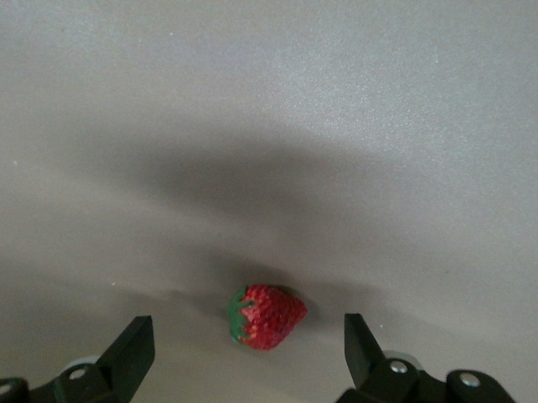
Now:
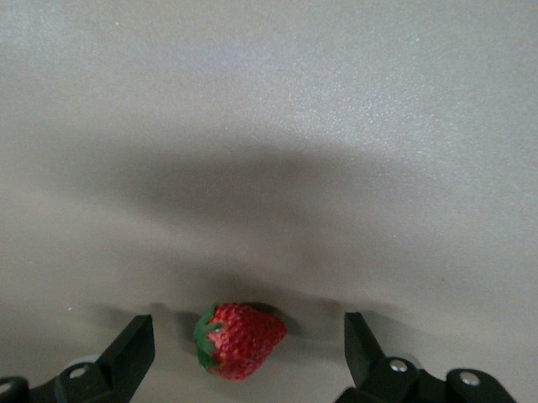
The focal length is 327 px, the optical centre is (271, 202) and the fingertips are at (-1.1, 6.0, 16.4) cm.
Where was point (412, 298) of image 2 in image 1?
[418, 287]
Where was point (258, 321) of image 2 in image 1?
[284, 300]
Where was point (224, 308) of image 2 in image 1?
[254, 288]
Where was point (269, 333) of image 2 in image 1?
[293, 312]
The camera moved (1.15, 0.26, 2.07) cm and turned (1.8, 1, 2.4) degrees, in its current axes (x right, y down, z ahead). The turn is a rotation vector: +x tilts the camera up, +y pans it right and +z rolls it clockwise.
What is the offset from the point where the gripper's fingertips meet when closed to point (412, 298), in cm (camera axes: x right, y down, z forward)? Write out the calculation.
Same point in image 1: (418, 287)
Lens distortion: small
Without the rotation = (418, 287) rotated by (-1.8, -1, -2.4) degrees = (416, 291)
Shift in y = 291 - 298 = -7 px, too small to triangulate
Depth ≈ 14.5 cm
Right of the camera = (x - centre x) * depth / focal length = (412 - 271) * 14.5 / 327 = 6.3 cm
Down from the camera = (y - centre y) * depth / focal length = (298 - 202) * 14.5 / 327 = 4.3 cm
Offset = (right, down, depth) - fingertips = (6.3, 4.3, 14.5) - (-1.1, 6.0, 16.4) = (7.4, -1.7, -1.9) cm
Between the fingers? no
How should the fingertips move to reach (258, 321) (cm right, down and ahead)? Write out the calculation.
Same point in image 1: (284, 300)
Lens distortion: small
Without the rotation = (284, 300) rotated by (-1.8, -1, -2.4) degrees = (283, 311)
Shift in x = 283 - 258 = 25 px
Pixels from centre = 283 - 271 = 12 px
Depth = (focal length * move right - pixels from centre * move ahead) / shift = (327 * 1.15 - 12 * 2.07) / 25 = (376.05 - 24.84) / 25 = 351.21 / 25 = 14.0 cm
Right of the camera = (x - centre x) * depth / focal length = (258 - 271) * 14.0 / 327 = -0.6 cm
Down from the camera = (y - centre y) * depth / focal length = (321 - 202) * 14.0 / 327 = 5.1 cm
Offset = (right, down, depth) - fingertips = (-0.6, 5.1, 14.0) - (-1.1, 6.0, 16.4) = (0.5, -0.9, -2.4) cm
Between the fingers? maybe
